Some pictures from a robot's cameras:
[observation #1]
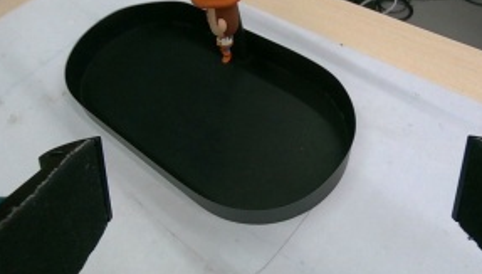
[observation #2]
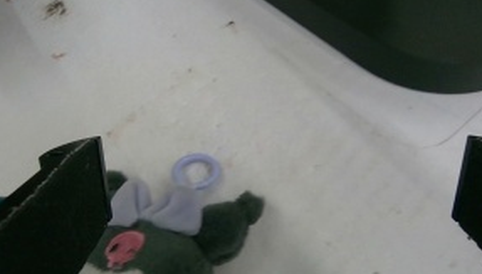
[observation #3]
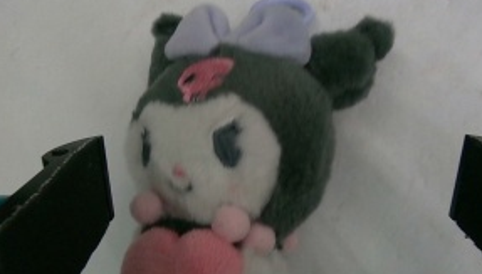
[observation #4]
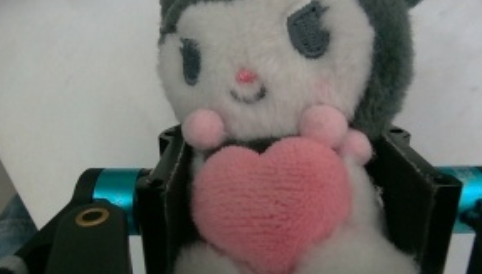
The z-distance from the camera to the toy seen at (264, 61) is 0.077 m.
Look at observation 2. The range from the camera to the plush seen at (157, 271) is 0.148 m.
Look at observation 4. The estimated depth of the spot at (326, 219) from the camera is 0.068 m.
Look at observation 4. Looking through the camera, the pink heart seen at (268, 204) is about 0.068 m away.
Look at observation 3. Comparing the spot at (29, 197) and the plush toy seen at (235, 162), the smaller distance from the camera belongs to the spot at (29, 197).
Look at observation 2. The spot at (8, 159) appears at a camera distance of 0.245 m.
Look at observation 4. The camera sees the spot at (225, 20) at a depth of 0.079 m.
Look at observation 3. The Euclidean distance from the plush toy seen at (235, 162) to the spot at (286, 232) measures 0.025 m.
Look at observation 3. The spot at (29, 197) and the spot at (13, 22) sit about 0.182 m from each other.
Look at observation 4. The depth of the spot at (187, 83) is 0.084 m.
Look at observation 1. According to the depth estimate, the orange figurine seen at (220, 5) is 0.243 m from the camera.
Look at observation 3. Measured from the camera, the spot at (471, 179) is 0.086 m away.
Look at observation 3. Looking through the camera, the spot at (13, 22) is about 0.204 m away.
